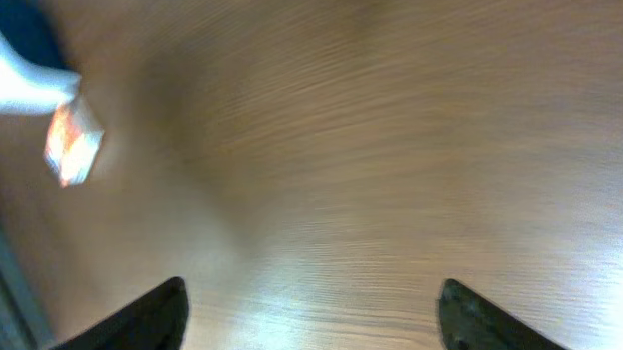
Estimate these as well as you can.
The camera is separated from the spot at 471,164 by 7.6 in.
How much farther the spot at 136,74 is than the spot at 486,149 from the camera: 5.2 in.
The range from the camera to the spot at 362,199 is 9.2 in.
In this image, the depth of the spot at 197,209 is roughly 12.8 in.
